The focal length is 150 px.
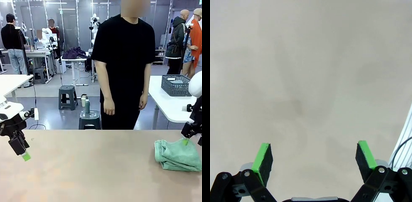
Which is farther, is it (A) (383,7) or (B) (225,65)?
(A) (383,7)

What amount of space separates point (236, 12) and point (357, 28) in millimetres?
251

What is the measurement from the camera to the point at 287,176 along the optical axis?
0.909 ft

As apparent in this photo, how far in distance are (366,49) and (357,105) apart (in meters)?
0.12

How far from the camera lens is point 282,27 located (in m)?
0.26

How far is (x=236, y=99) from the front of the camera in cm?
25.9

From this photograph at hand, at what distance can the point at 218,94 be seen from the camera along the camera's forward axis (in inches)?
9.98

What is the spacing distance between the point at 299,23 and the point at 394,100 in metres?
0.25

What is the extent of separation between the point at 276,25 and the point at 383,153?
348 mm

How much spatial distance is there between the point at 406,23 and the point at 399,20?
2.3 centimetres

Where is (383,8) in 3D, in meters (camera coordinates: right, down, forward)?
(0.172, -0.223, 0.288)

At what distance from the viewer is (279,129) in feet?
0.89

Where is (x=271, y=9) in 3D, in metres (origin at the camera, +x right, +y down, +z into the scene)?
(-0.079, -0.181, 0.258)

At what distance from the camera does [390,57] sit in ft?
0.96

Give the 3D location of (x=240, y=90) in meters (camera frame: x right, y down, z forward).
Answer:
(-0.128, -0.018, 0.259)

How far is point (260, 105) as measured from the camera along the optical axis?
0.869 feet

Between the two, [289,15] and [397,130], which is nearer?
[289,15]

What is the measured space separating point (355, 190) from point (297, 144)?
0.583ft

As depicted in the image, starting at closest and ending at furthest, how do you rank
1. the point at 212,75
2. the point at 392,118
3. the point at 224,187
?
the point at 224,187 → the point at 212,75 → the point at 392,118

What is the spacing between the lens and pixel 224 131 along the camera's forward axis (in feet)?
0.85

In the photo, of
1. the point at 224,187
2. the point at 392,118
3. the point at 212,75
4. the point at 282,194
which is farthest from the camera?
the point at 392,118

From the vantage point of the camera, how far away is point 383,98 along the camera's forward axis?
0.29 m

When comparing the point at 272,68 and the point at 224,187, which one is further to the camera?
the point at 272,68
